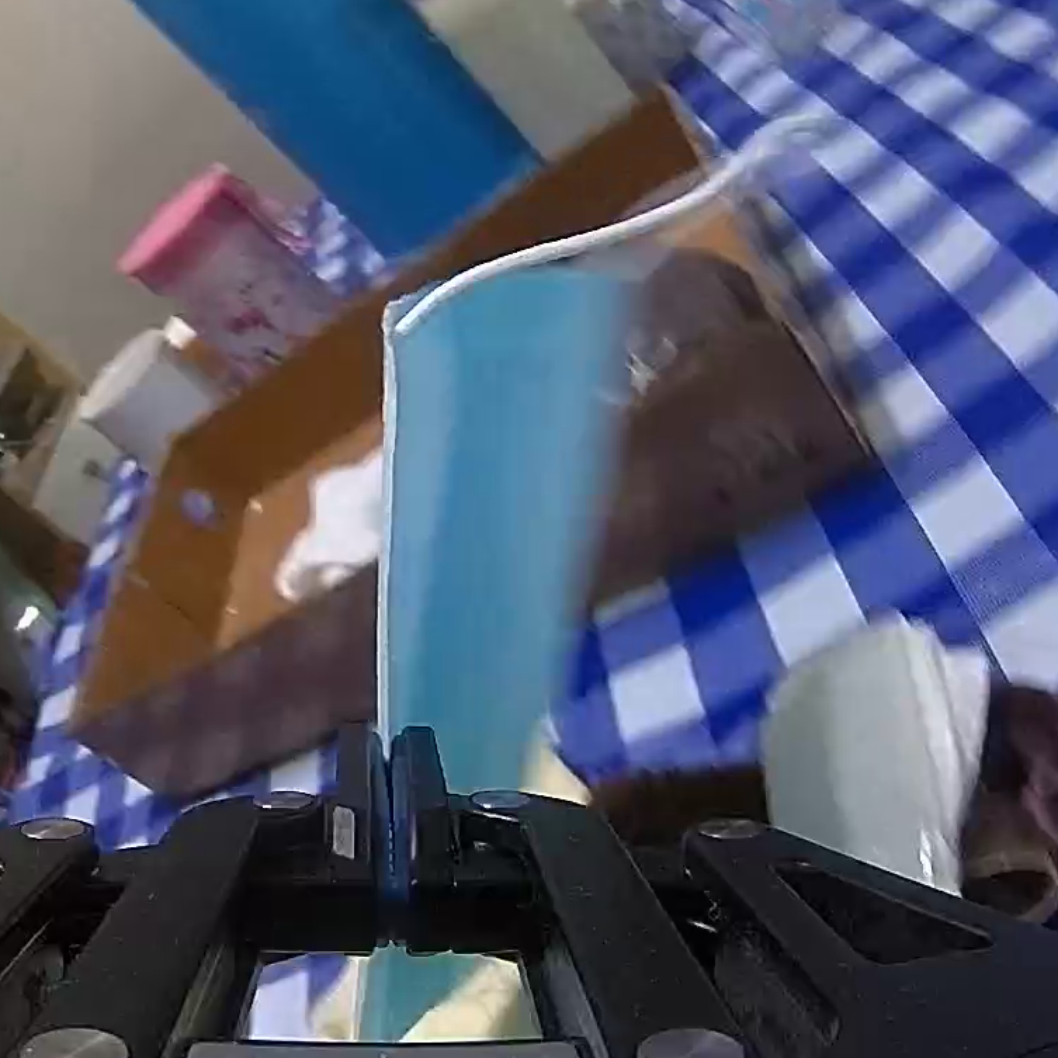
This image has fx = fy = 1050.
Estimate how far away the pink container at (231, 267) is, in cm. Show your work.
Real size ≈ 9.5 cm
Edges: (178, 318), (290, 226)
Size in the image = √((290 − 178)² + (318 − 226)²) = 145 px
Depth = focal length × real size ÷ size in the image = 1050 × 9.5 ÷ 145 = 68.8 cm
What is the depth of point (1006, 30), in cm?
39.3
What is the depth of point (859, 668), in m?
0.209
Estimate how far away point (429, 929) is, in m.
0.092
